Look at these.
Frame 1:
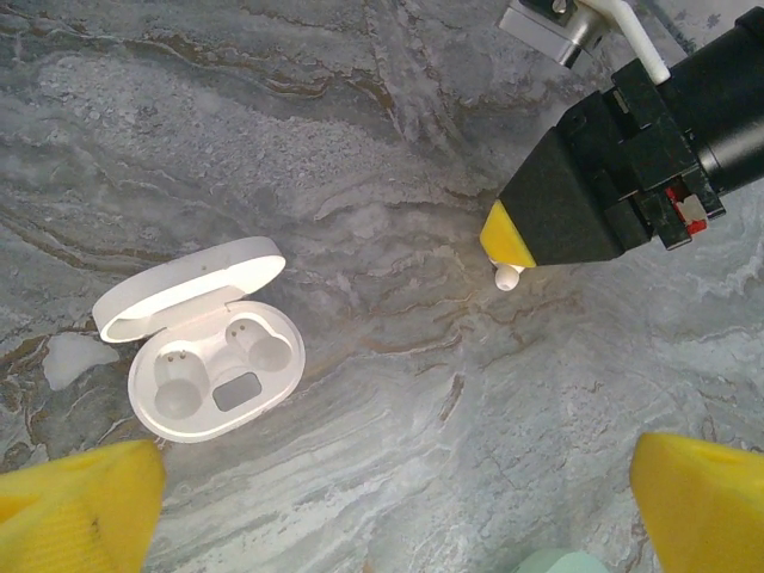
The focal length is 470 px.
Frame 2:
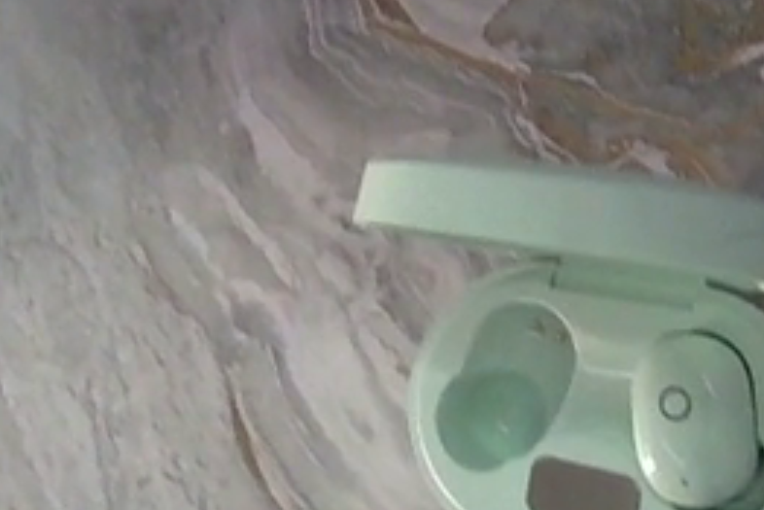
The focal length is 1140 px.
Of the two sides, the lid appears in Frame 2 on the right.
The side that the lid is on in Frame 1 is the left.
